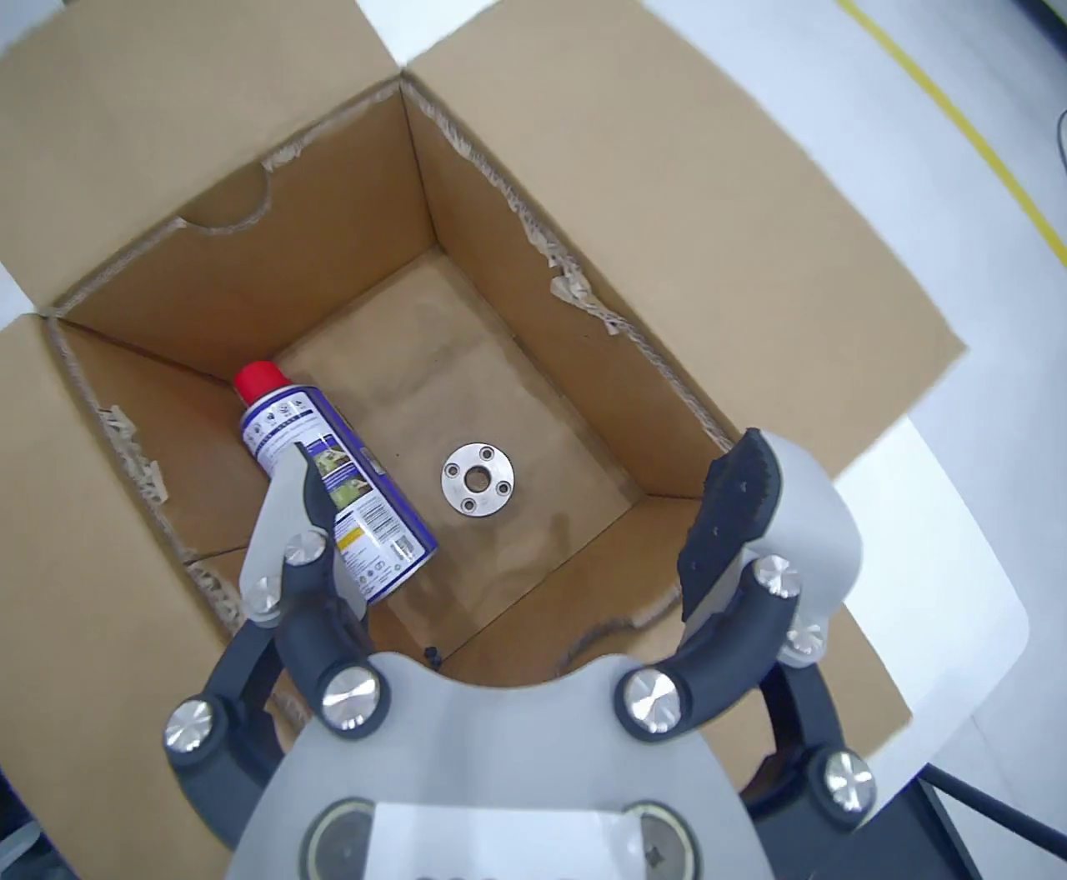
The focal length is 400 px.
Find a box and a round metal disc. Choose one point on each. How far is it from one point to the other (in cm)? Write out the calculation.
Box: at (553, 242), depth ~ 20.0 cm
Round metal disc: at (476, 475), depth ~ 31.2 cm
Difference across the image ~ 14.2 cm
Depth difference = 31.2 - 20.0 = 11.2 cm
Straight-line distance = sqrt(difference across the image**2 + depth difference**2) = sqrt(14.2**2 + 11.2**2) = 18.1 cm
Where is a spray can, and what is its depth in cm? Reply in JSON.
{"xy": [383, 542], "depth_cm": 25.6}
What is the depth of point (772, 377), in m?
0.18
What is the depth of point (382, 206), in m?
0.28
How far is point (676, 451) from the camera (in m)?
0.23
